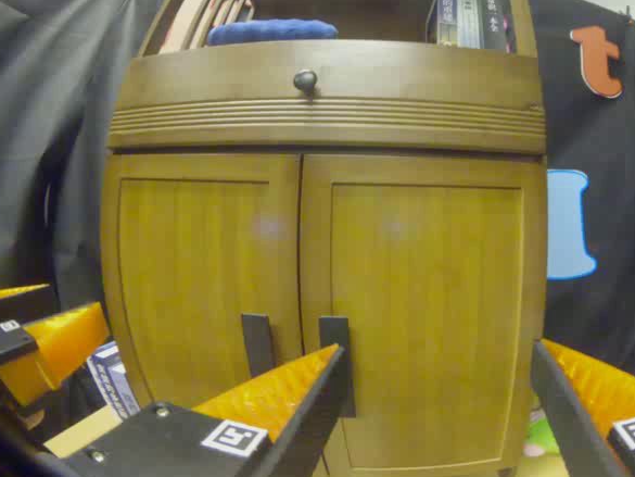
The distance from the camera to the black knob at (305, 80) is 33.5 cm.
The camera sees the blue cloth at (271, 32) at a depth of 38.0 cm.
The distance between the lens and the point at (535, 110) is 31.2 cm.
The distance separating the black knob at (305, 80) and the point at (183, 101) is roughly 15.5 cm.
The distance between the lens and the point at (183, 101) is 37.1 cm.
